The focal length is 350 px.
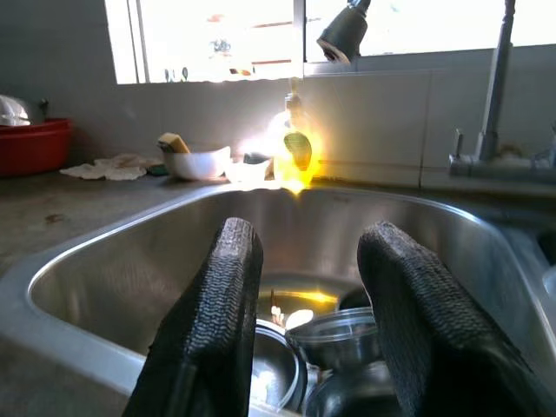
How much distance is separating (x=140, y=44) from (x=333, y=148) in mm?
599

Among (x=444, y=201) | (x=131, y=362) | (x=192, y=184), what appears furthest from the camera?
(x=192, y=184)

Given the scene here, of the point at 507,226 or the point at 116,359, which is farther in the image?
the point at 507,226

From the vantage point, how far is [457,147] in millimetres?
467

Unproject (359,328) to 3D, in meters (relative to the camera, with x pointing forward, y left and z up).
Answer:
(0.442, -0.101, -0.155)

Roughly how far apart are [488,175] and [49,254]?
536 mm

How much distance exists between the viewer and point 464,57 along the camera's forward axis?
0.583 m

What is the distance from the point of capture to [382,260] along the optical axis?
0.283ft

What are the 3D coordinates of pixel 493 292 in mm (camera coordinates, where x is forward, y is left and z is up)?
(398, -243, -99)

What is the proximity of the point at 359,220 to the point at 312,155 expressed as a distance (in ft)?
0.469

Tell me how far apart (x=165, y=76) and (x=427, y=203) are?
73.3 cm

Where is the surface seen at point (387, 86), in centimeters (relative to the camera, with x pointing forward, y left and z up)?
(59.2, -18.2, 19.8)

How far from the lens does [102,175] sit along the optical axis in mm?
759

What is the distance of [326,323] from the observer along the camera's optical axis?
47.1 cm

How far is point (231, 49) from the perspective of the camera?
2.724 feet

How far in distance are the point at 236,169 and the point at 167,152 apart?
140 mm

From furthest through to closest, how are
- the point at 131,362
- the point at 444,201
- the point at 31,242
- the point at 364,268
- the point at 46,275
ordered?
the point at 444,201, the point at 31,242, the point at 46,275, the point at 131,362, the point at 364,268

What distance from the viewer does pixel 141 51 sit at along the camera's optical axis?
90.8 cm

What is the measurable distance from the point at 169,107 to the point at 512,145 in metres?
0.689

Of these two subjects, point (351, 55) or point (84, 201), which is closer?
point (351, 55)

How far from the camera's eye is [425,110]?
0.574 metres

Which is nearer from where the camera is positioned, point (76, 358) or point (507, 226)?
point (76, 358)

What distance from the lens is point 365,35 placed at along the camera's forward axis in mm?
379
